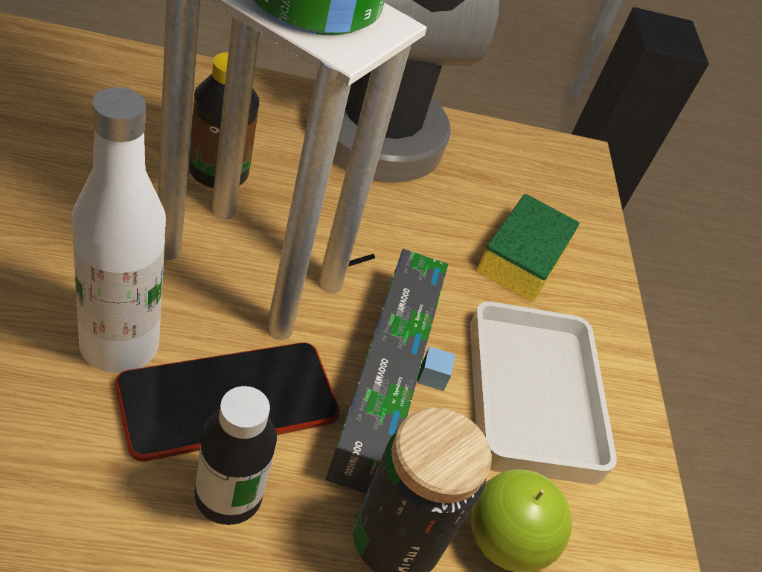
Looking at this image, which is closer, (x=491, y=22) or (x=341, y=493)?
(x=341, y=493)

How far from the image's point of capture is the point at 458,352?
744 millimetres

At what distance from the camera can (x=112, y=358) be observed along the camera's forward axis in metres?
0.642

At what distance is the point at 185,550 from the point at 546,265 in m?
0.401

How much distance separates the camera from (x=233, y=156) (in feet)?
2.402

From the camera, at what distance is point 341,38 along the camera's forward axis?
0.540 metres

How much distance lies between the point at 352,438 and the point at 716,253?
6.191 feet

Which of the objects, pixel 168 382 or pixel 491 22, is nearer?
pixel 168 382

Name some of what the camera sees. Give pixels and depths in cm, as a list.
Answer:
- tray (540, 393): 73.0 cm
- cube (436, 369): 69.8 cm

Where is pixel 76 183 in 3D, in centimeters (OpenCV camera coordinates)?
(-27.4, -9.2, 77.6)

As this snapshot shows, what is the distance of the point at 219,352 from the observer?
68.9 cm

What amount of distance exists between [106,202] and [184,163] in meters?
0.135

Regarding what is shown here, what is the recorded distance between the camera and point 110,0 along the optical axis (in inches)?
94.69

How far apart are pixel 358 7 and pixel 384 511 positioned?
1.025 feet

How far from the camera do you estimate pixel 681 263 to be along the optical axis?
219.9 cm

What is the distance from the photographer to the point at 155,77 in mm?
901

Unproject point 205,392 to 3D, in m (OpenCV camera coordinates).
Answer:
(-0.132, 0.081, 0.652)

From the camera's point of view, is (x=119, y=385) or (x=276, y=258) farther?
(x=276, y=258)
